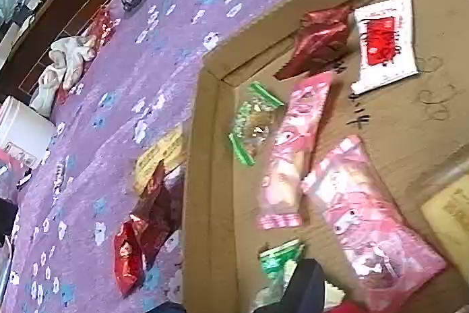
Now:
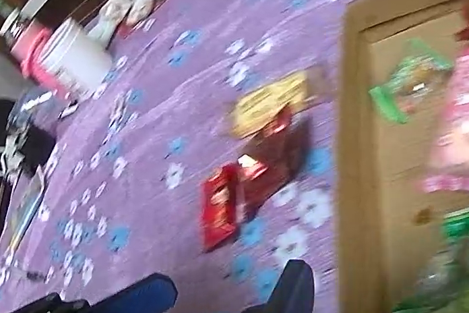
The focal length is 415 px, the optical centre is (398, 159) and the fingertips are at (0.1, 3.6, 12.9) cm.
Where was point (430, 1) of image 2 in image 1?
[277, 37]
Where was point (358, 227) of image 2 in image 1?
[207, 270]
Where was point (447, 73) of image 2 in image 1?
[282, 111]
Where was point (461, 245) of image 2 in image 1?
[278, 280]
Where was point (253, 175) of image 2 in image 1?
[141, 229]
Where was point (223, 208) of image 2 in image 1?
[127, 260]
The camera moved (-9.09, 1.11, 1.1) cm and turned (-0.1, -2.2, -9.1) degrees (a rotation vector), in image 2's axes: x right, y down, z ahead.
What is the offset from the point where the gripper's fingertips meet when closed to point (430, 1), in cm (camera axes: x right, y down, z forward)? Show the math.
Same point in image 1: (277, 37)
Lens distortion: too large to triangulate
Estimated depth ~ 28.3 cm
Right of the camera ~ 2.3 cm
Down from the camera ~ -11.4 cm
From the fingertips = (right, down, depth) - fingertips = (2.3, -11.4, 28.3) - (0.1, 3.6, 12.9) = (2.2, -15.0, 15.4) cm
Between the fingers? no
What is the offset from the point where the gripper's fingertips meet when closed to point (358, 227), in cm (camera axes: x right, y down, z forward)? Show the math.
Same point in image 1: (207, 270)
Lens distortion: too large to triangulate
Estimated depth ~ 21.1 cm
Right of the camera = (x - centre x) * depth / focal length = (358 - 398) * 21.1 / 415 = -2.0 cm
Down from the camera = (y - centre y) * depth / focal length = (227 - 159) * 21.1 / 415 = 3.5 cm
From the fingertips = (right, down, depth) - fingertips = (-2.0, 3.5, 21.1) - (0.1, 3.6, 12.9) = (-2.1, -0.1, 8.2) cm
Between the fingers? no
